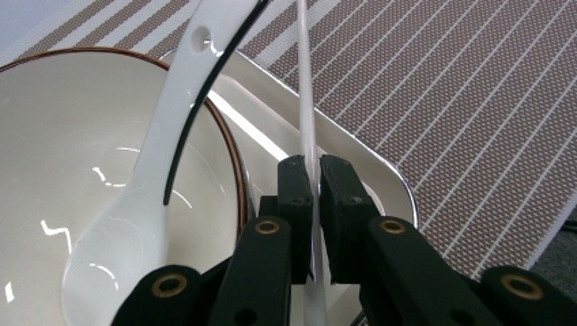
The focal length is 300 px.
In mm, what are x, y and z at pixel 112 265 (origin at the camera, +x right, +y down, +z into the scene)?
(-65, 38, 109)

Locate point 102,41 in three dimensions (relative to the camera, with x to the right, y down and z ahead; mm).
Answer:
(-119, -79, 189)

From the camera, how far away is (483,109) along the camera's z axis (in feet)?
0.480

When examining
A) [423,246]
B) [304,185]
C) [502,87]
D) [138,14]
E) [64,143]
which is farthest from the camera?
[138,14]

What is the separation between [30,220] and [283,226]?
108 mm

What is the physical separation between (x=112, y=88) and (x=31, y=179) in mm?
51

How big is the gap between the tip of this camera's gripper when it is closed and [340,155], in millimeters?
30

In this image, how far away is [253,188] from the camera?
0.469 ft

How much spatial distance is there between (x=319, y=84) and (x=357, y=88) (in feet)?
0.067

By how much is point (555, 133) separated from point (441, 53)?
0.066 m

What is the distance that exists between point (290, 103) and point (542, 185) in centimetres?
12.0

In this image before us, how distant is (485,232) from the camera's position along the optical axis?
4.98 inches

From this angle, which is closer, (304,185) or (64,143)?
(304,185)

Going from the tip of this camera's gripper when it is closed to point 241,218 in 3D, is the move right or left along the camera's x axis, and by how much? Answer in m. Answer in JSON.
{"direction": "left", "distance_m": 0.018}

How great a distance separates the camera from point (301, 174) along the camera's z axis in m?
0.093

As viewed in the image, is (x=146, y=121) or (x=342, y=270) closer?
(x=342, y=270)

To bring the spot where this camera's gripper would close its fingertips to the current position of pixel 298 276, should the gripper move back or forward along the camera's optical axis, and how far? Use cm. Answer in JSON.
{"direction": "back", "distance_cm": 3.3}

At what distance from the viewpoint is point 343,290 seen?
0.104 meters

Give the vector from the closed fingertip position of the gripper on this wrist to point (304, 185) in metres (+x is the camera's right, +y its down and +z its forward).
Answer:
(-0.004, -0.002, -0.026)

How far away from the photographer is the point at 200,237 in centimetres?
12.6

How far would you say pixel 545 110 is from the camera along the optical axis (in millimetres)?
143

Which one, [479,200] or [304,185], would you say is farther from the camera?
[479,200]

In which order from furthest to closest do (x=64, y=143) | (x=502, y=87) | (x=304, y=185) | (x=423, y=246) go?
1. (x=502, y=87)
2. (x=64, y=143)
3. (x=304, y=185)
4. (x=423, y=246)

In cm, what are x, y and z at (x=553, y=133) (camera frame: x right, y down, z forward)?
(12.6, -1.4, 13.9)

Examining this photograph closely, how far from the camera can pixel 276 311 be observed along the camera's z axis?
4.8cm

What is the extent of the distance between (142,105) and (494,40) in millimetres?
180

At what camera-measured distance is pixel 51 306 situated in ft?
0.375
